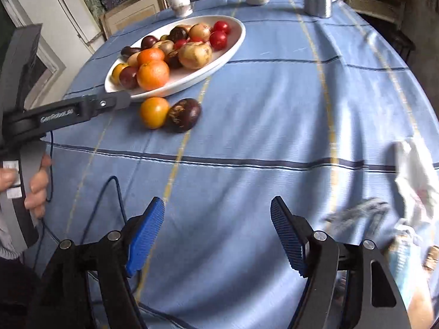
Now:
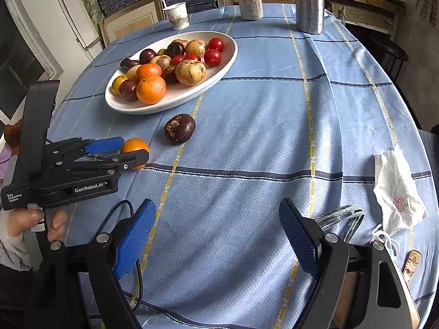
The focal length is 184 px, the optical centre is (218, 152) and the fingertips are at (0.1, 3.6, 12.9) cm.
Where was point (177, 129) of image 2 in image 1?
[181, 114]
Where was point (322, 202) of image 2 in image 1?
[346, 194]
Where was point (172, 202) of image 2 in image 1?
[177, 196]
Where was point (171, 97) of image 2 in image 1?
[174, 81]
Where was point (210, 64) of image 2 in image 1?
[216, 47]
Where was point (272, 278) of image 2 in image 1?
[291, 281]
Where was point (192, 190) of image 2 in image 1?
[199, 181]
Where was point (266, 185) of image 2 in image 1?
[282, 174]
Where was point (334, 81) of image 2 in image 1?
[349, 64]
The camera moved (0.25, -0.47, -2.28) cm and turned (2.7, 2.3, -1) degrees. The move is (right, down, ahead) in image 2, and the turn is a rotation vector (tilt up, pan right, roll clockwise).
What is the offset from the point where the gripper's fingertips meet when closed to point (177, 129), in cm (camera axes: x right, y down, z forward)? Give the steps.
Same point in image 1: (181, 114)
Lens distortion: small
Corrected for the turn = (181, 114) rotated by (-2.7, -2.3, 1) degrees = (174, 122)
Shift in y = 122 - 129 = -7 px, too small to triangulate
Estimated depth ≈ 21.8 cm
Right of the camera ≈ -5.0 cm
Down from the camera ≈ -2.8 cm
From the fingertips = (right, down, depth) - fingertips = (-5.0, -2.8, 21.8) - (0.1, 3.6, 12.9) = (-5.1, -6.4, 8.9) cm
If I closed now, would that point be between the fingertips? no
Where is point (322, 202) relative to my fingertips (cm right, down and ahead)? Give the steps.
Same point in image 1: (346, 194)
Lens distortion: too large to triangulate
Estimated depth ≈ 15.4 cm
Right of the camera ≈ 10.2 cm
Down from the camera ≈ 5.0 cm
From the fingertips = (right, down, depth) - fingertips = (10.2, 5.0, 15.4) - (0.1, 3.6, 12.9) = (10.1, 1.4, 2.5) cm
If I closed now, would that point be between the fingertips? no
